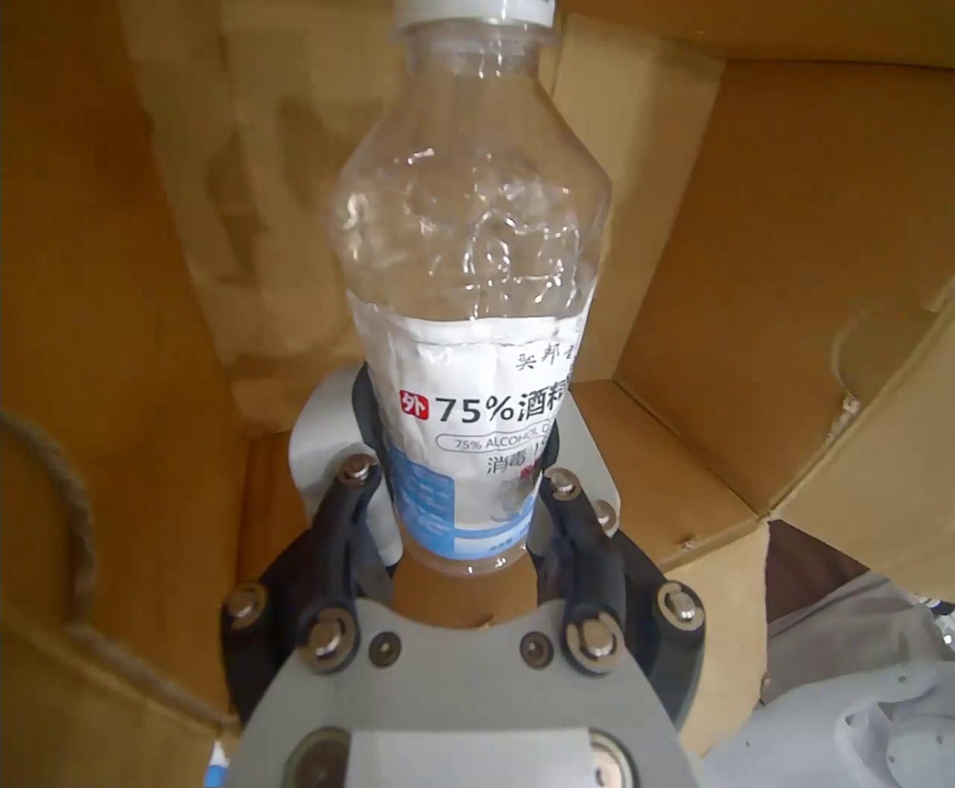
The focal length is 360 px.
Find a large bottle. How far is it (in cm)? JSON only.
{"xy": [468, 214], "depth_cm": 6.5}
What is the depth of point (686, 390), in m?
0.251
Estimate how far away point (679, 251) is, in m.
0.239
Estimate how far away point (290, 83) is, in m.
0.137
